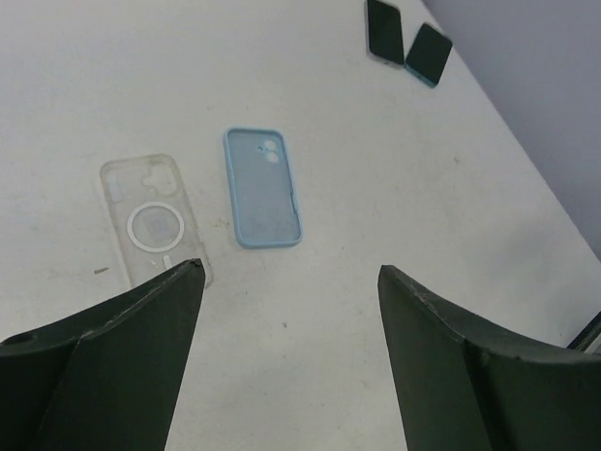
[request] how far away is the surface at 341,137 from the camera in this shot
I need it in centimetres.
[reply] approximately 52.8 centimetres
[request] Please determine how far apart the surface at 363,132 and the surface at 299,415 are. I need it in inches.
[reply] approximately 14.9 inches
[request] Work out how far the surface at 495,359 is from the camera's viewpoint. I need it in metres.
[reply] approximately 0.062 metres
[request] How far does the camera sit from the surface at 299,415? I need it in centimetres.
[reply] approximately 36.7 centimetres
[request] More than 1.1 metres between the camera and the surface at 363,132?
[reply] no
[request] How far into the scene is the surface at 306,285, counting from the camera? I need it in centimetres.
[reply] approximately 42.3 centimetres
